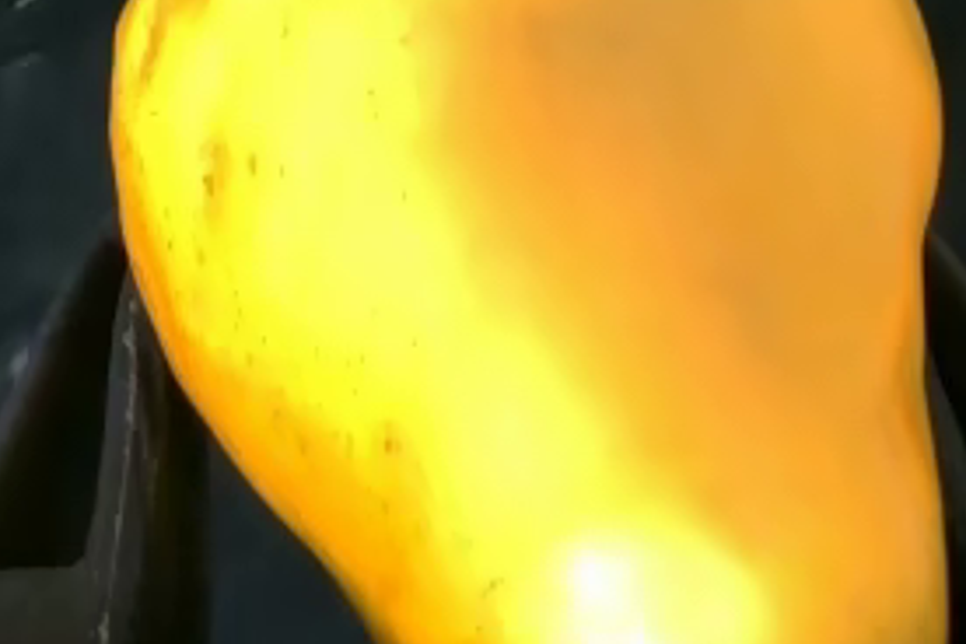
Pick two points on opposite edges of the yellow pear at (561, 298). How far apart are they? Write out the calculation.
True size ≈ 5.2 cm
Edge pixels: (147, 305), (920, 293)
Apparent size = √((920 − 147)² + (305 − 293)²) = 773 px
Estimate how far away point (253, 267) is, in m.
0.07
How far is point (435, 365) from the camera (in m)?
0.06
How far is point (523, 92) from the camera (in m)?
0.06
